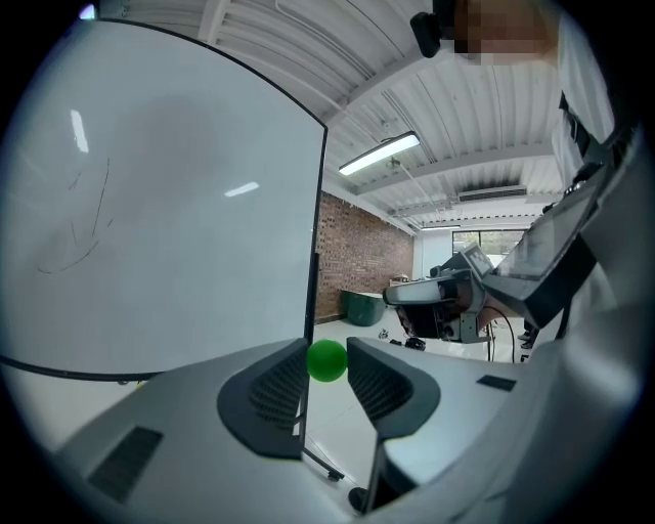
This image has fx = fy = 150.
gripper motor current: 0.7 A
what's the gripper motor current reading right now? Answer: The gripper motor current is 0.7 A.
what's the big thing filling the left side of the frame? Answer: A whiteboard
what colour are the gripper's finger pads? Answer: Black
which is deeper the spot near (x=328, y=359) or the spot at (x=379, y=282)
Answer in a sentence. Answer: Seen from the camera, of the spot near (x=328, y=359) and the spot at (x=379, y=282) the further one is the spot at (x=379, y=282).
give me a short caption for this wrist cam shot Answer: Gripper holding a green ball near a whiteboard
